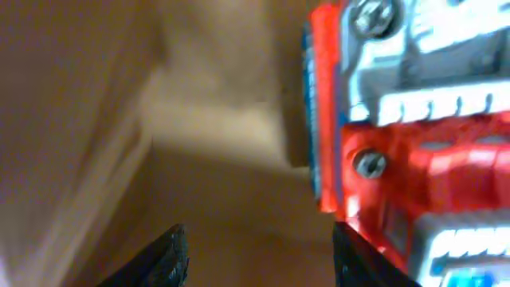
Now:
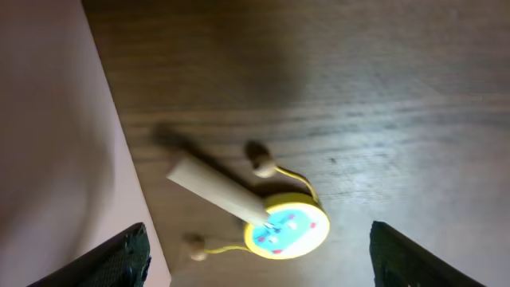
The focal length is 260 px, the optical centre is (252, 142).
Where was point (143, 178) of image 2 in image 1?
out of view
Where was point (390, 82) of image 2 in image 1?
out of view
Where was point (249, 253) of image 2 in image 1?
out of view
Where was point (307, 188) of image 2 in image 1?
out of view
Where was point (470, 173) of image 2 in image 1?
out of view
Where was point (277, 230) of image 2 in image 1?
out of view
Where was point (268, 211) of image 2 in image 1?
out of view
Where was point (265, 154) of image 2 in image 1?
out of view
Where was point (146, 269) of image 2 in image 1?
on the gripper
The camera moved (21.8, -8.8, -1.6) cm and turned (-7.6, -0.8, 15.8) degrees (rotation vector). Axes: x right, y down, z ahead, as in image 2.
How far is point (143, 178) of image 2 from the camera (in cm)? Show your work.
Same point in image 1: out of view, so can't triangulate
Estimated depth ≈ 14.0 cm
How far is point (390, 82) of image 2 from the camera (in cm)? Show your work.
Same point in image 1: out of view, so can't triangulate
Estimated depth ≈ 11.6 cm
